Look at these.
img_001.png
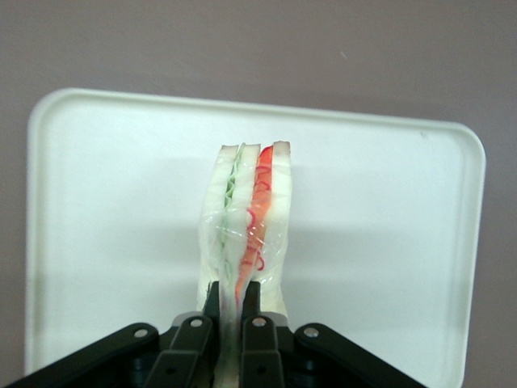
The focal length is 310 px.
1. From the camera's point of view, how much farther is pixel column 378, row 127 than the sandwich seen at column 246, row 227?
About 13.7 cm.
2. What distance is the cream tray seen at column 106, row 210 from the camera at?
About 25.2 cm.
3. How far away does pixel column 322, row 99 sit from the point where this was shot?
About 27.2 cm.
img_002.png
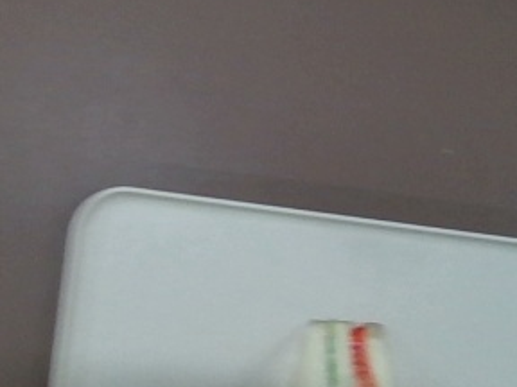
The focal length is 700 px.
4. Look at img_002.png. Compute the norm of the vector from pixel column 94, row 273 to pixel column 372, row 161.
About 19.9 cm.
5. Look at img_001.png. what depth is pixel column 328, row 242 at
About 27.8 cm.
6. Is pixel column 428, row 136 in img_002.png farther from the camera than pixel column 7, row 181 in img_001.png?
Yep.
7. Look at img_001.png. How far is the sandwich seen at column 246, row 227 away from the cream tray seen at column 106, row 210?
About 16.2 cm.
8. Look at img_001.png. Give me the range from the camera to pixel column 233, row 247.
About 14.0 cm.
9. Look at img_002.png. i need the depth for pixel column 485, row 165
About 48.7 cm.
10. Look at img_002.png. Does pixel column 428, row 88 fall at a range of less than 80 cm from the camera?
Yep.
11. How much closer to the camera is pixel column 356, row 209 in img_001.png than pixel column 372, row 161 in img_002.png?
19.8 cm.
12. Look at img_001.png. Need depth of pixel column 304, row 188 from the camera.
About 27.2 cm.
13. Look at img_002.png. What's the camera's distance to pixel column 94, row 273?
About 44.4 cm.
